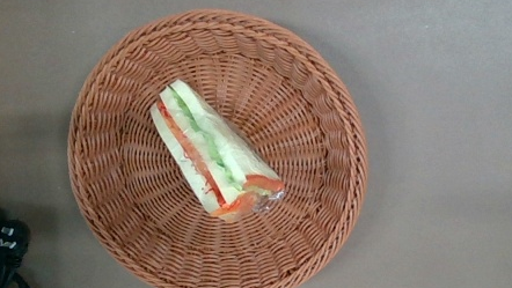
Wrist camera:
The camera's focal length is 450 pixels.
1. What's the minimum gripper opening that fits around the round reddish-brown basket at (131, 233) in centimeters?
It measures about 28.9 cm.
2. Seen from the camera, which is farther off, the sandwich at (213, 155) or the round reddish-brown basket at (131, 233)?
It's the round reddish-brown basket.
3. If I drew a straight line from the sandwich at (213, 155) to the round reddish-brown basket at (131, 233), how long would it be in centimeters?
roughly 16.3 cm
